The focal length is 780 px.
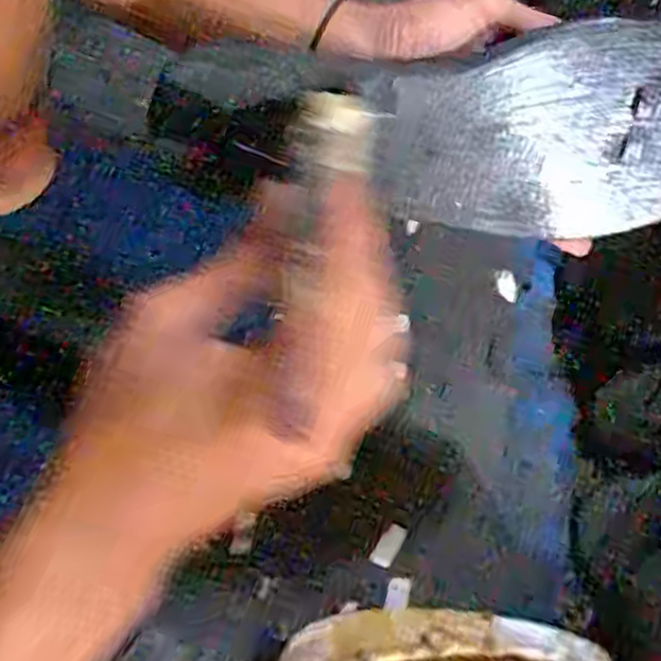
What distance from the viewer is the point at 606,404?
502 mm

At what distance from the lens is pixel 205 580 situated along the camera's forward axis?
21.16 inches

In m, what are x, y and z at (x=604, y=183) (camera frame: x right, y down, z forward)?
(0.114, -0.060, 0.307)

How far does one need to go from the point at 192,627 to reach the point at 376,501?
125mm

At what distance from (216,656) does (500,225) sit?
1.120ft

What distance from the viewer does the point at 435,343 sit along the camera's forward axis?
53.9 centimetres

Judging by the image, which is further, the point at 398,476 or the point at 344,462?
the point at 398,476

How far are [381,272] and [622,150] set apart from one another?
0.112 m

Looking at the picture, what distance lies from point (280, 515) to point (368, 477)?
0.190 ft

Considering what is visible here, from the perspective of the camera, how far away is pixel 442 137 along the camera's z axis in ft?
0.961

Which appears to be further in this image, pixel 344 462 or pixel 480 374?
pixel 480 374

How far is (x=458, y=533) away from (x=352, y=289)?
11.25 inches

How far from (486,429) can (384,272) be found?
0.264 meters

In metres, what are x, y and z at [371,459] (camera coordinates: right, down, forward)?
(0.031, 0.079, 0.542)

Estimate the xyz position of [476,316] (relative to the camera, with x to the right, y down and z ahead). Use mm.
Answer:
(100, -11, 527)

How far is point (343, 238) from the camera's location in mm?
274

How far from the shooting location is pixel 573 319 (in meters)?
0.504

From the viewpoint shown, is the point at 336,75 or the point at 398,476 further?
the point at 398,476

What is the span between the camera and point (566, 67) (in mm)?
287

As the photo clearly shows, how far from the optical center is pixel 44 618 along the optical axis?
0.272 metres

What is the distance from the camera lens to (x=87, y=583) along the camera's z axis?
277 mm
